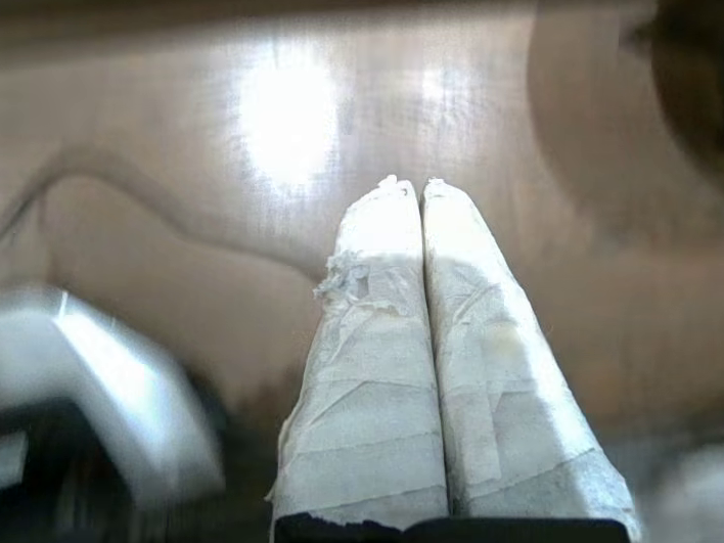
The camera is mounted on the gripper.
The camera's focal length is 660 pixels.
Q1. Please tell me the depth of the point at (x=514, y=21) as seen from the camera. Measure in centimeters.
A1. 91.4

Q2. How much distance separates the camera from the point at (x=239, y=379)? Measure in centimeters.
A2. 90.6

Q3. Can you measure the point at (x=512, y=189) to the point at (x=680, y=199)? Measure in centimeters.
A3. 25.7

Q4. Estimate depth: the point at (x=104, y=299). Measure in centimeters.
A4. 88.0

Q5. I want to know how far the point at (x=680, y=145) is from the point at (x=514, y=21). Measure in centimeters.
A5. 30.5

Q6. What is the direct line distance between the point at (x=239, y=379) and the point at (x=104, y=299)? Measure in centimeters.
A6. 21.0

